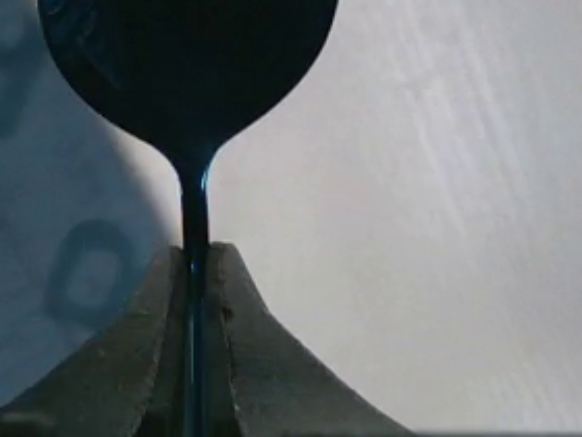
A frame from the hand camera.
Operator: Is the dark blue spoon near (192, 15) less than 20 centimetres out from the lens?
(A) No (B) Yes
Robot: B
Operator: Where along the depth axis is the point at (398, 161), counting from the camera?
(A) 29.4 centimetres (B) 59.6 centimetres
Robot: A
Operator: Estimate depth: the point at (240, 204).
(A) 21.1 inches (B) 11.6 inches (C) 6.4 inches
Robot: B
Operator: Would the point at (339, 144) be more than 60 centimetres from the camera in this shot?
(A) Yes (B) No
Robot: B
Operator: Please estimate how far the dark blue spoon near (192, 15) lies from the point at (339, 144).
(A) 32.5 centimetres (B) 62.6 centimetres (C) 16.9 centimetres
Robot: C
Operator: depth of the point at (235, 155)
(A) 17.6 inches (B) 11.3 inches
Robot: B
